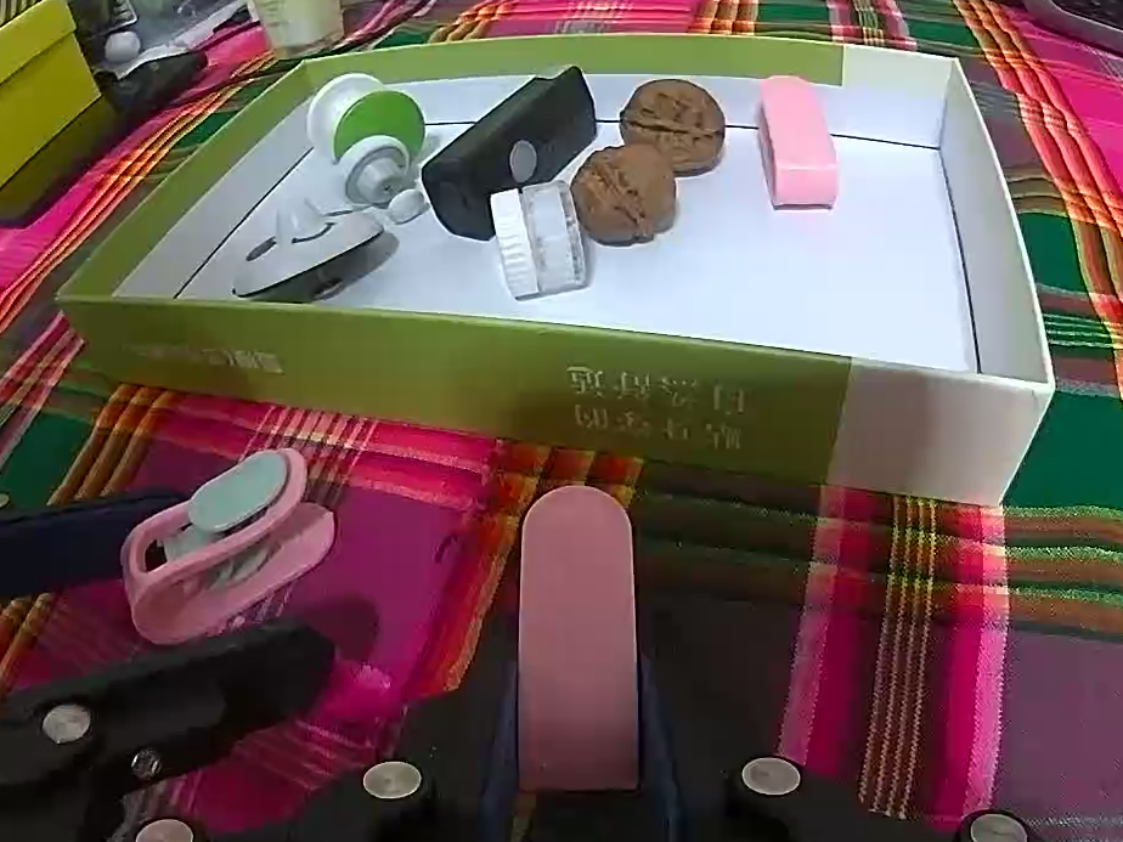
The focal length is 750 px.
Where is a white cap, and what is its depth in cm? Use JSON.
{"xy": [545, 259], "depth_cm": 17.4}
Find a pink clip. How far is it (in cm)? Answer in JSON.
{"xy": [199, 588], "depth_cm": 13.8}
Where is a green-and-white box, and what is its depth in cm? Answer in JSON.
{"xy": [773, 326], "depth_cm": 17.3}
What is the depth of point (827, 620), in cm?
12.6
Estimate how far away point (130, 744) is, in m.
0.084
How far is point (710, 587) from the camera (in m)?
0.134
